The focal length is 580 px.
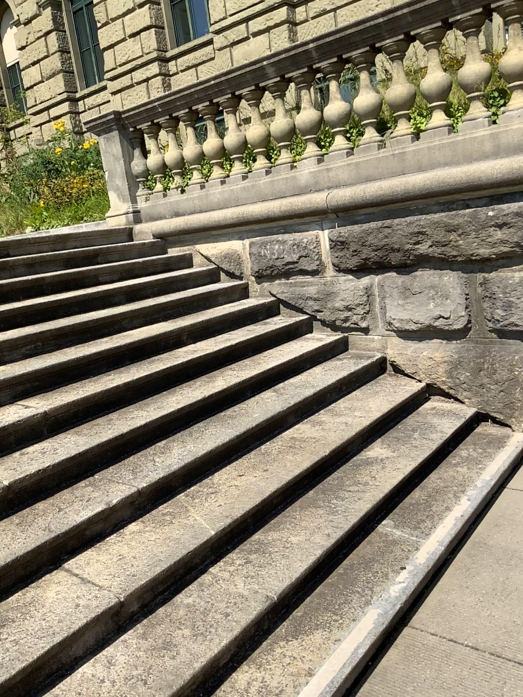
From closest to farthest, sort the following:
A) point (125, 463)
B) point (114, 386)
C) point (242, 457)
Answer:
1. point (125, 463)
2. point (242, 457)
3. point (114, 386)

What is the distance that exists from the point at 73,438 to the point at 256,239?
2402mm

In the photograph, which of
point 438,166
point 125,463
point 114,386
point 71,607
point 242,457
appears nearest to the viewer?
point 71,607

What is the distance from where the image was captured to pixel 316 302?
447 centimetres

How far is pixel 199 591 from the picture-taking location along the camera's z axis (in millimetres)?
2203

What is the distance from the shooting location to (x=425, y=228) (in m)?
3.81

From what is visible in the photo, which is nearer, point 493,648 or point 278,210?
point 493,648

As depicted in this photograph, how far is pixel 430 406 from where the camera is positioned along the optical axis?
3.80 meters

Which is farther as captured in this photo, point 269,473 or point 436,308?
point 436,308

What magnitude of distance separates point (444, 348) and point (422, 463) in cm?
99

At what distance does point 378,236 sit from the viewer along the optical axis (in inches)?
158

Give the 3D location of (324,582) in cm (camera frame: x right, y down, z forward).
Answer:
(26, 99, 238)

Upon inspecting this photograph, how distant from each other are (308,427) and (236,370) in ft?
2.06

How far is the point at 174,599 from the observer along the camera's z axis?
7.08 ft

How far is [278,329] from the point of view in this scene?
445 cm

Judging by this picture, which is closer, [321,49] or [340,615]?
[340,615]

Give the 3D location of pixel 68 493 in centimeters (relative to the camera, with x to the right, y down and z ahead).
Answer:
(-82, 65, 247)

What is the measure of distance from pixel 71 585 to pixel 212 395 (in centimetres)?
151

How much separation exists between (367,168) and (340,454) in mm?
2105

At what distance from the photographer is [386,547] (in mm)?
2555

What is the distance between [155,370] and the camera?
349cm

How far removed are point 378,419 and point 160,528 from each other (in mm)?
1643

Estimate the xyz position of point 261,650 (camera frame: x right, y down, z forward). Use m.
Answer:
(0.00, 1.09, 2.04)
